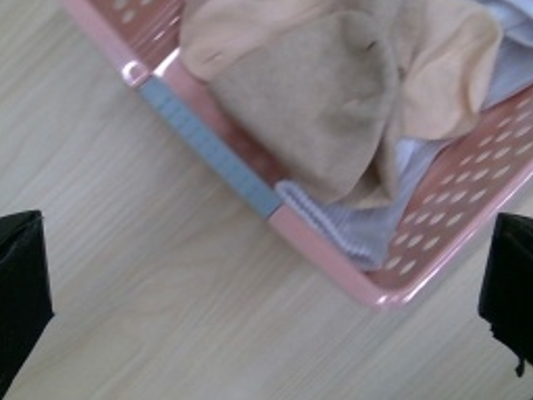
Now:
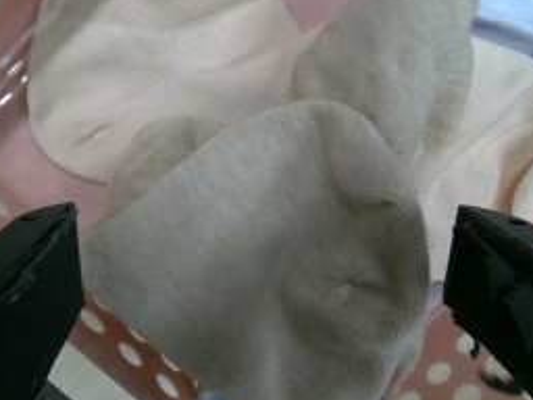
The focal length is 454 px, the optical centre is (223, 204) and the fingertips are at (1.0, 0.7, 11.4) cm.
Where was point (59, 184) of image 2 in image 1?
[188, 85]
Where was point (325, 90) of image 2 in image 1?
[345, 7]
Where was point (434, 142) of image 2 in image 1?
[408, 37]
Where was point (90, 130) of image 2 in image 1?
[212, 54]
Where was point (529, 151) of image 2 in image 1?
[476, 55]
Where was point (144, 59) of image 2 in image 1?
[245, 15]
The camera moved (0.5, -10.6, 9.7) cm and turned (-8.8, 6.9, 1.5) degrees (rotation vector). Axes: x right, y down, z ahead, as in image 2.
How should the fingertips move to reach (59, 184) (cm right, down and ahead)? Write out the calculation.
In image 1: (188, 85)
Lens distortion: small
With the camera's turn undone = (188, 85) rotated by (8.8, -6.9, -1.5) degrees = (124, 6)
Shift in y = 6 - 184 = -178 px
Pixels from centre = 6 - 204 = -198 px
Depth = (focal length * move down - pixels from centre * move ahead) / shift = (454 * (-10.6) - (-198) * 9.7) / (-178) = (-4812.4 - (-1920.6)) / (-178) = -2891.8 / (-178) = 16.2 cm
Right of the camera = (x - centre x) * depth / focal length = (59 - 223) * 16.2 / 454 = -5.9 cm
Down from the camera = (y - centre y) * depth / focal length = (184 - 204) * 16.2 / 454 = -0.7 cm
From the fingertips = (right, down, depth) - fingertips = (-5.9, -0.7, 16.2) - (1.0, 0.7, 11.4) = (-6.9, -1.4, 4.8) cm
If I closed now, would that point be between the fingertips? no
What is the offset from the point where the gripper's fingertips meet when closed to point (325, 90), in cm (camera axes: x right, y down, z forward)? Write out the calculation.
In image 1: (345, 7)
Lens distortion: small
With the camera's turn undone = (345, 7) rotated by (8.8, -6.9, -1.5) degrees = (289, -79)
Shift in y = -79 - 90 = -169 px
Pixels from centre = -79 - 204 = -283 px
Depth = (focal length * move down - pixels from centre * move ahead) / shift = (454 * (-10.6) - (-283) * 9.7) / (-169) = (-4812.4 - (-2745.1)) / (-169) = -2067.3 / (-169) = 12.2 cm
Right of the camera = (x - centre x) * depth / focal length = (325 - 223) * 12.2 / 454 = 2.7 cm
Down from the camera = (y - centre y) * depth / focal length = (90 - 204) * 12.2 / 454 = -3.1 cm
From the fingertips = (right, down, depth) - fingertips = (2.7, -3.1, 12.2) - (1.0, 0.7, 11.4) = (1.7, -3.8, 0.8) cm
If I closed now, would that point be between the fingertips? no
